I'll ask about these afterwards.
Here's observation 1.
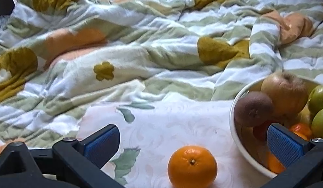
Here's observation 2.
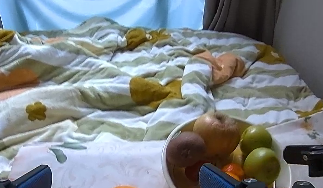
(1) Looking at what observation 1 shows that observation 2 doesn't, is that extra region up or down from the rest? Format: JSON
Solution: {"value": "down"}
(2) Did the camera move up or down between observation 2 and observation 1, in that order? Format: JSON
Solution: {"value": "down"}
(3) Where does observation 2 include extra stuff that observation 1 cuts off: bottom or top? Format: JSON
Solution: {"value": "top"}
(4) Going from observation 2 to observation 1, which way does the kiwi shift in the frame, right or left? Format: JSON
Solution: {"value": "right"}
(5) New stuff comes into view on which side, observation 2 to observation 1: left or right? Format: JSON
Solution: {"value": "left"}
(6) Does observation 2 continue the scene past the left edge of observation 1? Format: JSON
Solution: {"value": "no"}
